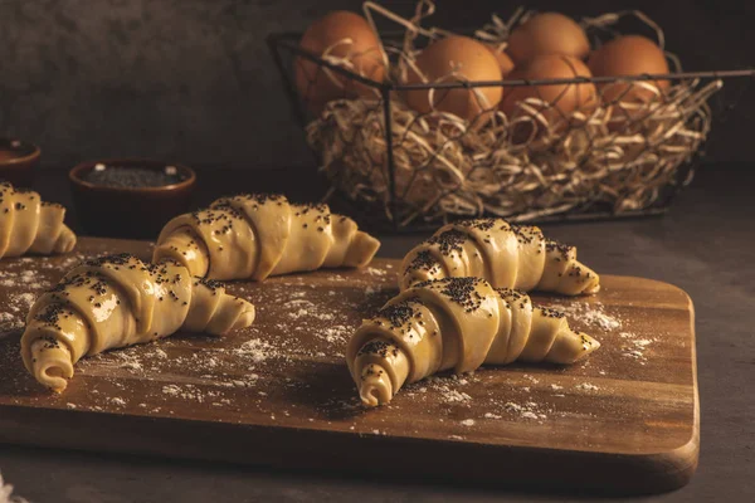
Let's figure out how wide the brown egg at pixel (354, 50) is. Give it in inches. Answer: 2.0 in
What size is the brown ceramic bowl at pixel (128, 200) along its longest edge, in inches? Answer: 2.5 in
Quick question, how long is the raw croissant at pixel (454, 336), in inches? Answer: 4.3 in
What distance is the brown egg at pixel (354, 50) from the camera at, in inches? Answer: 36.6 in
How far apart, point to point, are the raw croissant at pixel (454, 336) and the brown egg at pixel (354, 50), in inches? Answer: 10.1 in
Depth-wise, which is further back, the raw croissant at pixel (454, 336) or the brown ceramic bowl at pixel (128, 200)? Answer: the brown ceramic bowl
